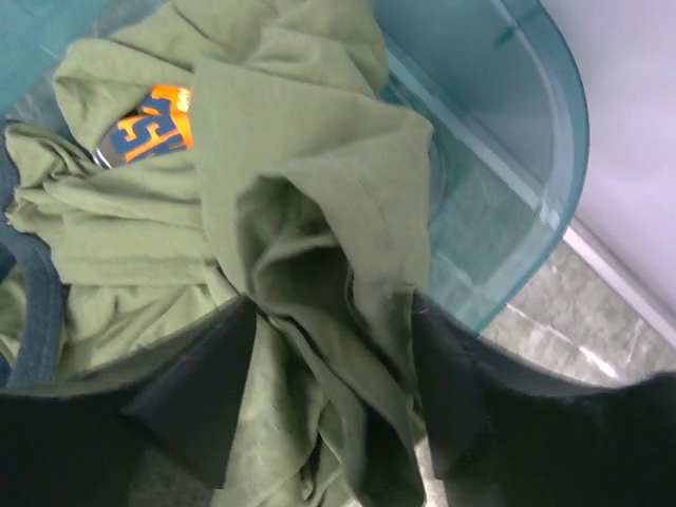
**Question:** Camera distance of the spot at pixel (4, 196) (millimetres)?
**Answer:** 213

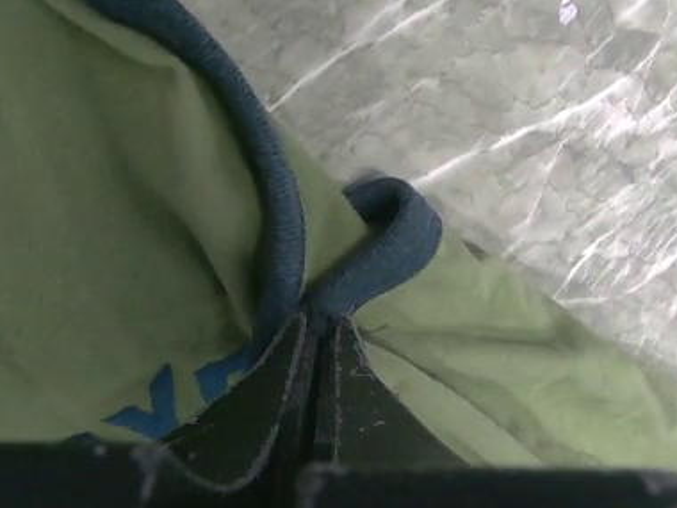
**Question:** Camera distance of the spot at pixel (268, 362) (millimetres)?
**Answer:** 112

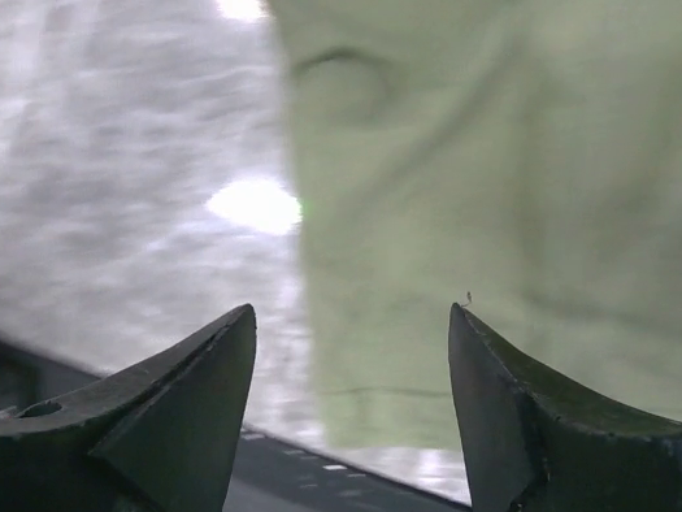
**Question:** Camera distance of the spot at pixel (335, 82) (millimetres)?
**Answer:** 241

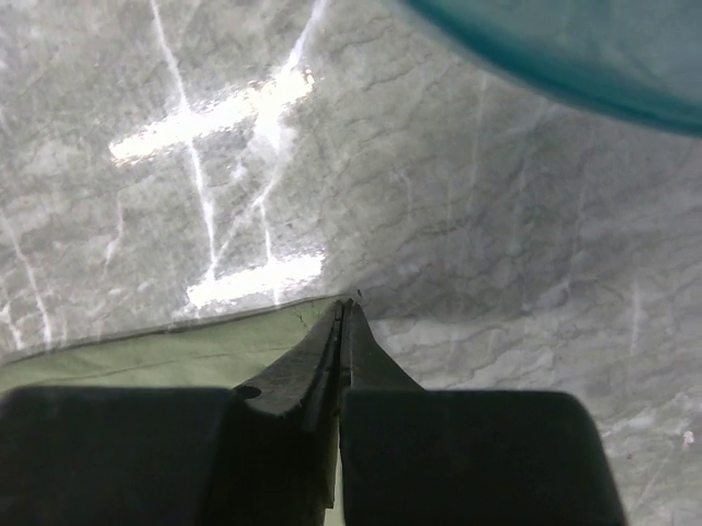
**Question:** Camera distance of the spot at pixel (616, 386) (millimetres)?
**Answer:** 155

